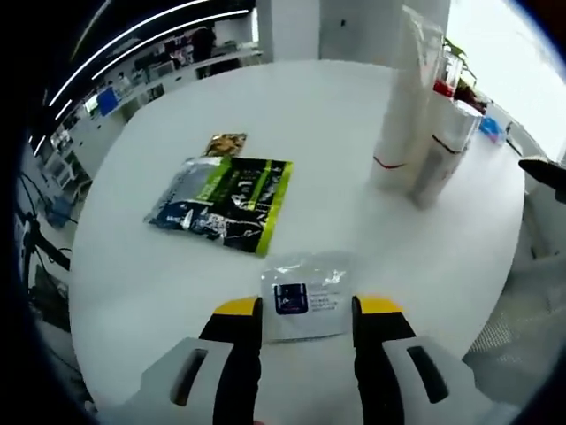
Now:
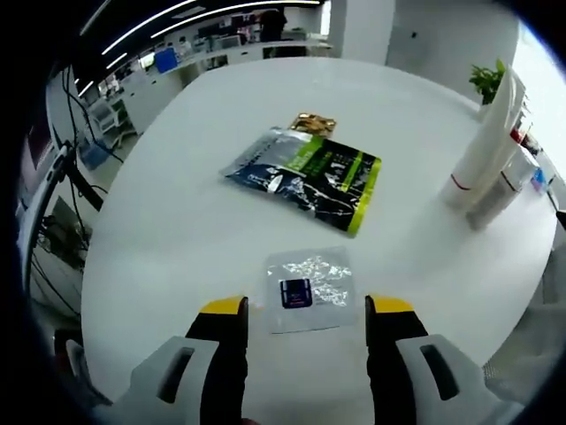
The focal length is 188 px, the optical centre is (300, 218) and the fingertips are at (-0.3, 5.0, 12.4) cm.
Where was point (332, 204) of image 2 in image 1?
[240, 226]
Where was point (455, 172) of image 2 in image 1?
[377, 152]
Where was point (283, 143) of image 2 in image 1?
[194, 174]
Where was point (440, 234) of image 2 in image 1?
[380, 220]
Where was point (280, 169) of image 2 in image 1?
[191, 203]
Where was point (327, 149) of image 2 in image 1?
[235, 168]
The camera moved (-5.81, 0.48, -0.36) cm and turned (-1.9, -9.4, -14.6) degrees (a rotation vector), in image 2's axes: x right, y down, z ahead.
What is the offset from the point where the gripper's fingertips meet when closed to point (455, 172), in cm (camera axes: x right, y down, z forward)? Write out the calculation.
In image 1: (377, 152)
Lens distortion: too large to triangulate
Estimated depth ≈ 15.3 cm
Right of the camera ≈ 17.5 cm
Down from the camera ≈ -5.2 cm
Offset = (right, down, depth) − fingertips = (17.5, -5.2, 15.3) − (-0.3, 5.0, 12.4) = (17.8, -10.2, 2.9) cm
Between the fingers? no
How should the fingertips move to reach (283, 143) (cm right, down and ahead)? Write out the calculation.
In image 1: (194, 174)
Lens distortion: too large to triangulate
Estimated depth ≈ 22.6 cm
Right of the camera ≈ -2.2 cm
Down from the camera ≈ -9.5 cm
Offset = (right, down, depth) − fingertips = (-2.2, -9.5, 22.6) − (-0.3, 5.0, 12.4) = (-1.9, -14.5, 10.2) cm
Between the fingers? no
